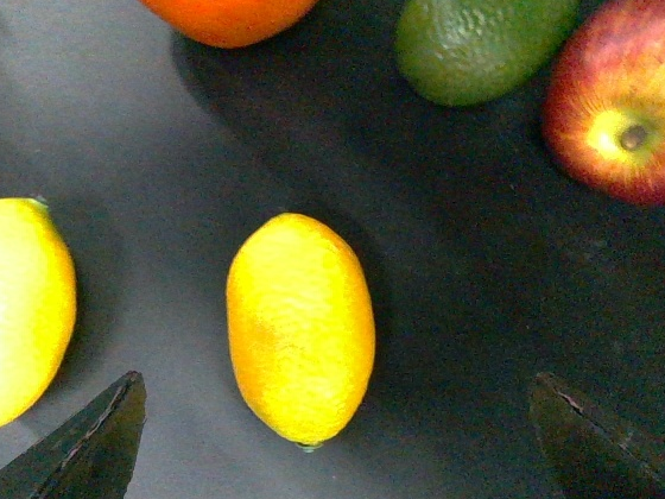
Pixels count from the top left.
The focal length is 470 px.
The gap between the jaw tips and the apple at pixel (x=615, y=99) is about 0.145 meters.
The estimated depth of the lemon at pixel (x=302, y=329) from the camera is 0.152 meters.
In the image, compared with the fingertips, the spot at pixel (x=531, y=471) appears lower.
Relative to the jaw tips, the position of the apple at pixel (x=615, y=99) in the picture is higher.
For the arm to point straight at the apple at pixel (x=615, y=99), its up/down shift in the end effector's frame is 0.044 meters up.
